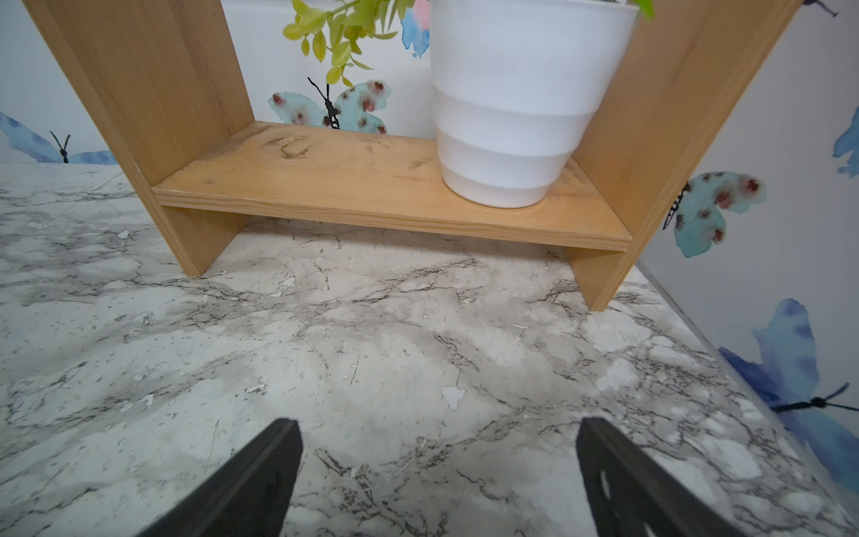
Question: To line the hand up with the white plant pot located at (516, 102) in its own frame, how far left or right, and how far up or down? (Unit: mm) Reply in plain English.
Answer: The in-plane displacement from the gripper axis to the white plant pot located at (516, 102) amounts to 49 mm right and 89 mm up.

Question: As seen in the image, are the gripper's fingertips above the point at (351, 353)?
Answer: No.

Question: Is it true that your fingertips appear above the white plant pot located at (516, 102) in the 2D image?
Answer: No.

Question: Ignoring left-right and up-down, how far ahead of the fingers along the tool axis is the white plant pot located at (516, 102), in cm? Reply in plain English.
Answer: Projected onto the approach axis, the distance from the fingertips to the white plant pot located at (516, 102) comes to 14.2 cm.

